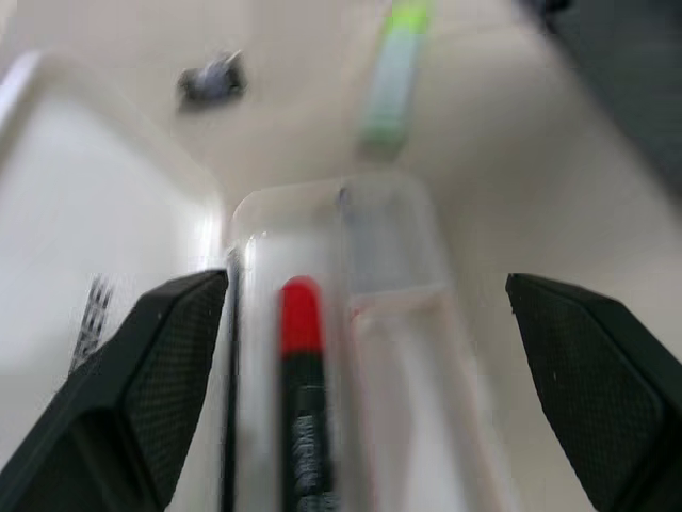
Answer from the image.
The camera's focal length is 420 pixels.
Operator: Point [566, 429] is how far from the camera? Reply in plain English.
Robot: It's 76 millimetres away.
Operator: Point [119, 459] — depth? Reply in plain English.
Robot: That's 60 millimetres.
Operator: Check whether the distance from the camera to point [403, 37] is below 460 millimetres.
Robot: Yes
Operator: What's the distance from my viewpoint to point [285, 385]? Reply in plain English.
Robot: Looks like 150 millimetres.
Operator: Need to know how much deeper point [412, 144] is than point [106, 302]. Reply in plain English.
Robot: 77 millimetres behind.
